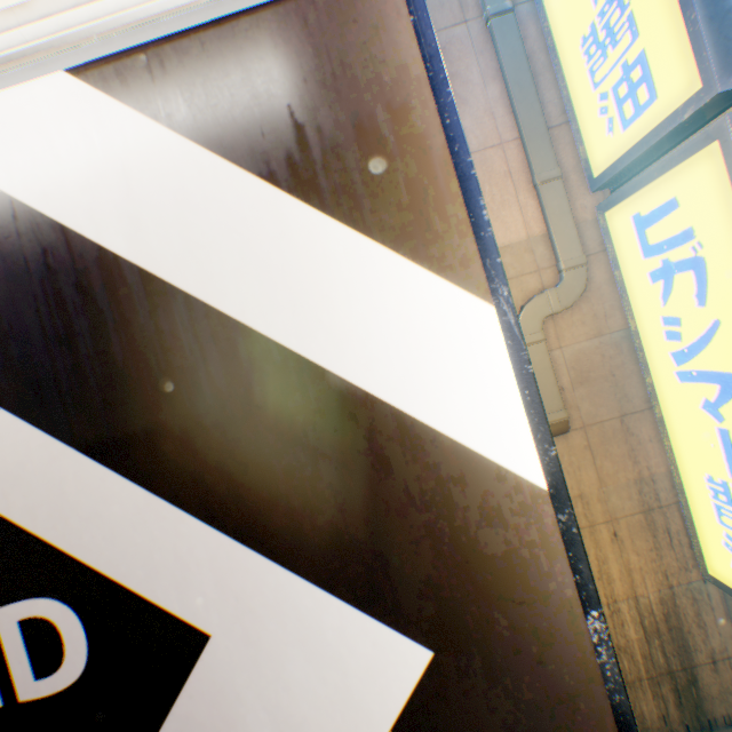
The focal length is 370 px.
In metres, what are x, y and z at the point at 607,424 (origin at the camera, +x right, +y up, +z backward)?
(3.03, -0.74, -4.58)

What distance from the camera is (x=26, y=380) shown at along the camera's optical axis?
3.17 ft

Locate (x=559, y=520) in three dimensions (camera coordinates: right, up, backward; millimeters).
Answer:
(506, -404, -955)

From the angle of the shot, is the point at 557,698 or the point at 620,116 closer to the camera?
the point at 557,698

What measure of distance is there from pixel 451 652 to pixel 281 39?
63.7 inches

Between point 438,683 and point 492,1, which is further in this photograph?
point 492,1

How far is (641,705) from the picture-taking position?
182 inches

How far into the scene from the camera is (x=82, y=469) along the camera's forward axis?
963 millimetres

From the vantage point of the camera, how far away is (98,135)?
3.11 ft

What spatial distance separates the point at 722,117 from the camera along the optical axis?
107 inches

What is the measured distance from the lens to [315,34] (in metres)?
0.92

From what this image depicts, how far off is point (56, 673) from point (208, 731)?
0.43 meters

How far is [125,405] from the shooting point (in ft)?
3.14

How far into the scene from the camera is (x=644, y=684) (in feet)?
15.1

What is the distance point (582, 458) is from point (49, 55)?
18.0ft

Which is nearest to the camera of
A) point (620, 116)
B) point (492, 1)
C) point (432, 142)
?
point (432, 142)

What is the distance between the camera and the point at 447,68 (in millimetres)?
4586

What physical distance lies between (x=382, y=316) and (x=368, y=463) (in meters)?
0.38

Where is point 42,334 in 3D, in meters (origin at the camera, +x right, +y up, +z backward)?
(-0.85, 0.08, -0.96)

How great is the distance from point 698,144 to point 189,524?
433 centimetres

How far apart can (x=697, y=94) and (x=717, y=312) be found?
1763mm

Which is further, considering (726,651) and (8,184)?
(726,651)

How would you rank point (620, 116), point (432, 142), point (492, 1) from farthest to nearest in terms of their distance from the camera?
point (492, 1), point (620, 116), point (432, 142)
